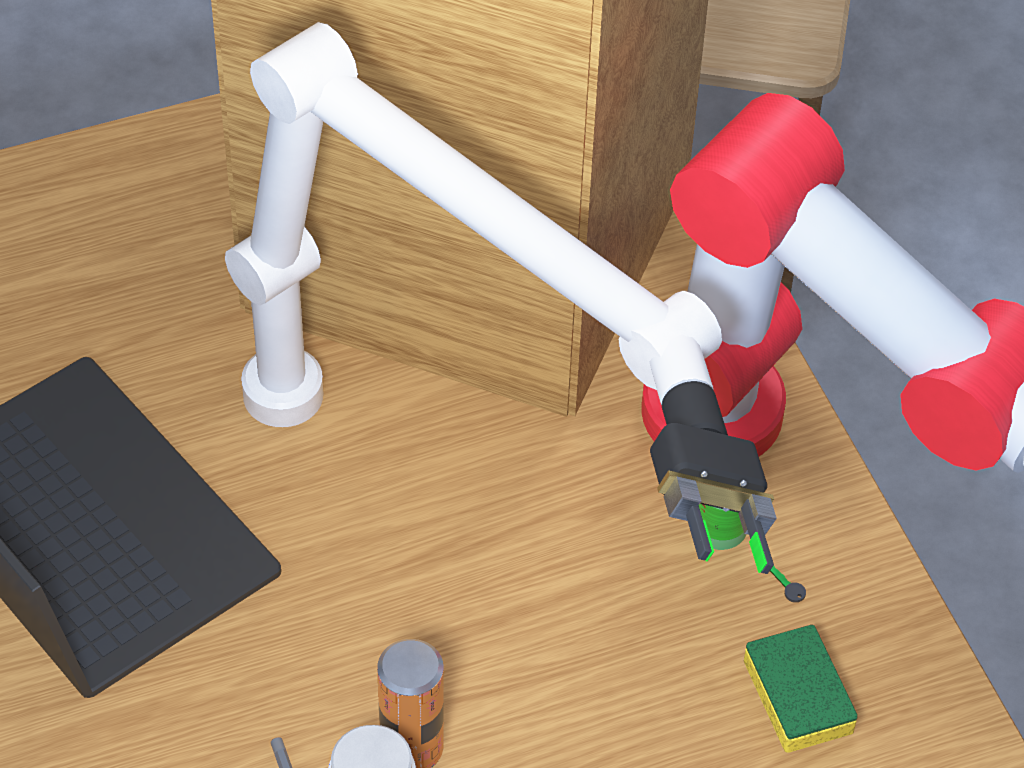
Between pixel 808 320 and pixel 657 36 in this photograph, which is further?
pixel 808 320

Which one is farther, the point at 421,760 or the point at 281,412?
the point at 281,412

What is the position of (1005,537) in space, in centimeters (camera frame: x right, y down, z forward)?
(61.7, 19.2, 330.0)

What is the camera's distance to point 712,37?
10.437 feet

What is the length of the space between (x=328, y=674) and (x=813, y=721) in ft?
1.358

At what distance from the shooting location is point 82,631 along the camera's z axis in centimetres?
226.5

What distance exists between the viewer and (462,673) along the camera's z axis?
2263 mm

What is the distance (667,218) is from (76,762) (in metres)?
0.795

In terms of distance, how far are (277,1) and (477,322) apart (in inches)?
14.81

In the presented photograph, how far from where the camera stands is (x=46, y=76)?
3.756 m

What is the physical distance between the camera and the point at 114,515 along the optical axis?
2340mm

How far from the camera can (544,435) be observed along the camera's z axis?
2421mm

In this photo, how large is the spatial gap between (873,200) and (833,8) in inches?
19.10

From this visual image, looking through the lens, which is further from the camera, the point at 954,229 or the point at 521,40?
the point at 954,229

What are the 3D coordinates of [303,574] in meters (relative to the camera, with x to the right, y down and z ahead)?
(-0.183, 0.168, 2.322)

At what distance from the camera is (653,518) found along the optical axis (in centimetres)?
236.6

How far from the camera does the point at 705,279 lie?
2245 mm
